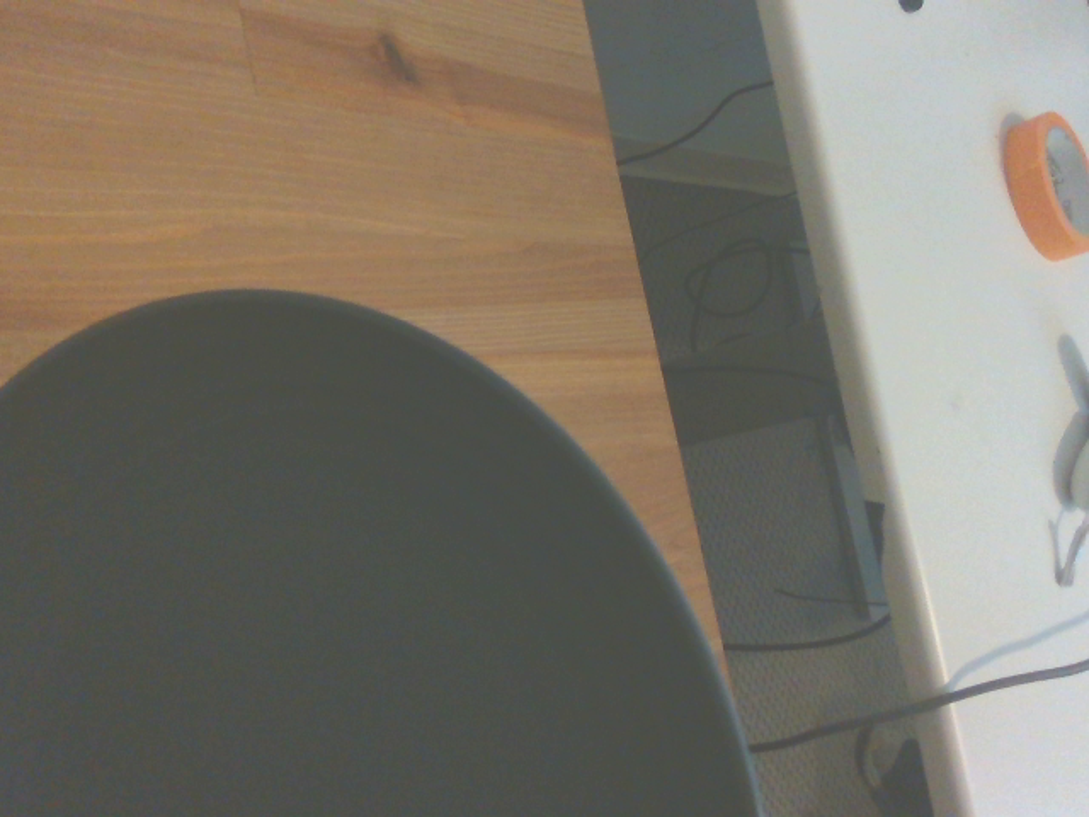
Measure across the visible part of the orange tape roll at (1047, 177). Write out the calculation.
Physical span ≈ 10.4 cm
Edge pixels: (1045, 113), (1045, 257)
Span in the image = 257 - 113 = 144 px
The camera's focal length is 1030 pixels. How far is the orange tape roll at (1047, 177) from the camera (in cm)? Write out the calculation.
Depth = focal length × physical span / span in the image = 1030 × 10.4 / 144 = 74.4 cm
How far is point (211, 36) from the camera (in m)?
0.351
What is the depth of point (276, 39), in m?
0.368
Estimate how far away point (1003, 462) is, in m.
0.638
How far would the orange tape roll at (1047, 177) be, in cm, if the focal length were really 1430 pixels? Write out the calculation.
Depth = focal length × physical span / span in the image = 1430 × 10.4 / 144 = 103.3 cm
